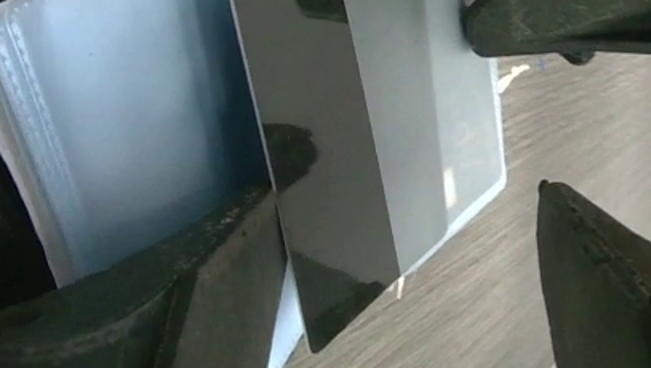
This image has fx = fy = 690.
The direct distance between the surface at (520, 194) and the surface at (283, 82) works out to 7 in.
The camera depth at the surface at (287, 0) is 5 in.
From where the picture was taken, the surface at (541, 148) is about 11 in away.
The estimated distance from the surface at (317, 261) to the surface at (315, 56) is 2 in.
The range from the camera to the surface at (283, 82) is 5 in.
